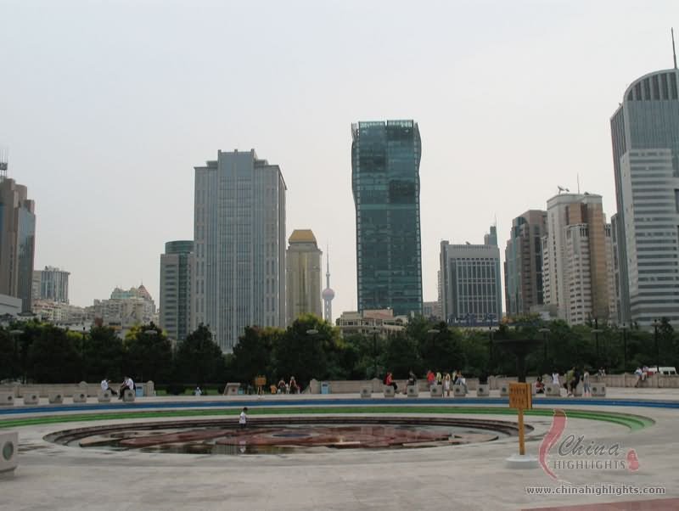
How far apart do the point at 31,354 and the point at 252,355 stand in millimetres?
21514

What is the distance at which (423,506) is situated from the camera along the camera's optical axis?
37.0 ft

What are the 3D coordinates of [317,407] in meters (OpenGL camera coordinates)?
(-1.29, -9.05, -41.66)

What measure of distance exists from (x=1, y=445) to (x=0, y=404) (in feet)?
108

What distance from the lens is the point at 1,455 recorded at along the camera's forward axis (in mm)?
14656

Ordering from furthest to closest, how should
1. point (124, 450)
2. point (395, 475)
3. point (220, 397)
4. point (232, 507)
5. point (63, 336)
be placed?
1. point (63, 336)
2. point (220, 397)
3. point (124, 450)
4. point (395, 475)
5. point (232, 507)

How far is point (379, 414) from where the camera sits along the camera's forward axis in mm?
35156

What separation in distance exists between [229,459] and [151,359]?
5393cm

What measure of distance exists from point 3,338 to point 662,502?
7091 centimetres

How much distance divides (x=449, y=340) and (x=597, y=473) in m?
60.8

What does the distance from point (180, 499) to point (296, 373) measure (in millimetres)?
59230

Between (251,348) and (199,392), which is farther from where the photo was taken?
(251,348)

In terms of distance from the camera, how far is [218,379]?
75.8 m

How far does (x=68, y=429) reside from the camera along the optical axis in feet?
96.6

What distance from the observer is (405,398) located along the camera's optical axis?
45.6 metres

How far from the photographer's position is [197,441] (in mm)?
26359

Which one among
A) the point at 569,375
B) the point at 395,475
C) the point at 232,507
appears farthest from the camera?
the point at 569,375

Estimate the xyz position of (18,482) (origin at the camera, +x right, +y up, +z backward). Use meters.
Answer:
(-6.59, -4.66, -14.30)

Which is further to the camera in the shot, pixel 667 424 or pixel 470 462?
pixel 667 424

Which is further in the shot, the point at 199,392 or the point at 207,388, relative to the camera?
the point at 207,388

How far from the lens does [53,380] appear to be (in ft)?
226

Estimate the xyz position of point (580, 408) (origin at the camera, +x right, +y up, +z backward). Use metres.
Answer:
(11.82, -7.50, -34.12)

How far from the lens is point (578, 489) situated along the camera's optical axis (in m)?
12.3
